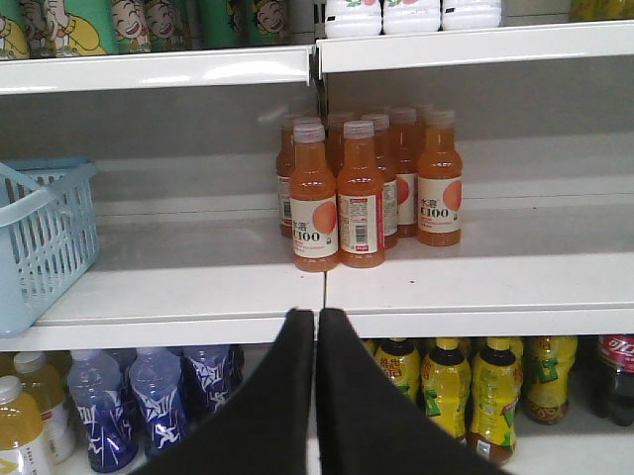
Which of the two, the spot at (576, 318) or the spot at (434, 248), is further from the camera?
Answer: the spot at (434, 248)
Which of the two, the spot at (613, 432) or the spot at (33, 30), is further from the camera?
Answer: the spot at (613, 432)
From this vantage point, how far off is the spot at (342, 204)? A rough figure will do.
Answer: 65 centimeters
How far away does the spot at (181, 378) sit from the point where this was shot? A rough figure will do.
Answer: 74 centimeters
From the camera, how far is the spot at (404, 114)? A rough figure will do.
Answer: 73 centimeters
